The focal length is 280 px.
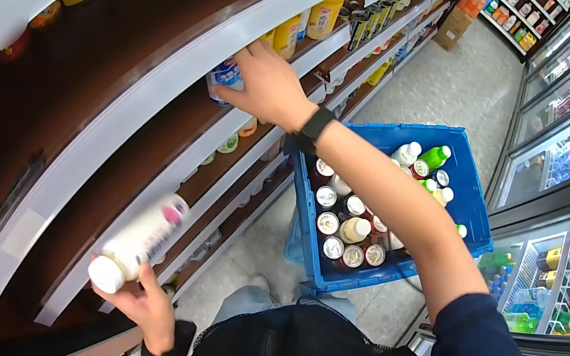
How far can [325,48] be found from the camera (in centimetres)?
58.7

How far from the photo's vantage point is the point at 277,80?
1.043 ft

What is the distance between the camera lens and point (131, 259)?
26.0 cm

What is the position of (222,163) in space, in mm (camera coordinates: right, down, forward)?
(-155, -36, 691)

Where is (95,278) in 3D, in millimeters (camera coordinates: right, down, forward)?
(-195, 103, 232)

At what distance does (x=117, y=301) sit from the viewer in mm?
255

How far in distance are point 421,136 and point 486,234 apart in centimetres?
38.4

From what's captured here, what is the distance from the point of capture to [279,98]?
1.040 ft

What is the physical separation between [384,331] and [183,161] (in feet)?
4.427

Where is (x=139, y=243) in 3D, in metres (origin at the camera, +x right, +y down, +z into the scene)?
(-0.160, 0.071, 0.277)

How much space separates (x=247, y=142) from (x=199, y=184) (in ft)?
0.534

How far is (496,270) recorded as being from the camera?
1.109m

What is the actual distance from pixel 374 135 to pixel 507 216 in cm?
100.5

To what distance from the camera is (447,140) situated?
0.805 meters

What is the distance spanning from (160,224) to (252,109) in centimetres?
17.8

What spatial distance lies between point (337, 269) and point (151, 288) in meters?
0.565

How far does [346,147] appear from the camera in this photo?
0.301m

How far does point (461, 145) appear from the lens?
32.04 inches
